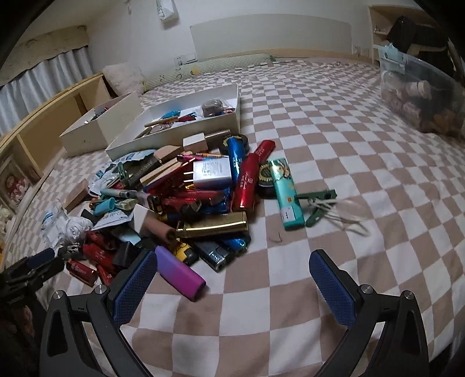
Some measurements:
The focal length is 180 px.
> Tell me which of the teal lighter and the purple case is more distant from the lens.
the teal lighter
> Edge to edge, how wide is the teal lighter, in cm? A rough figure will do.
2 centimetres
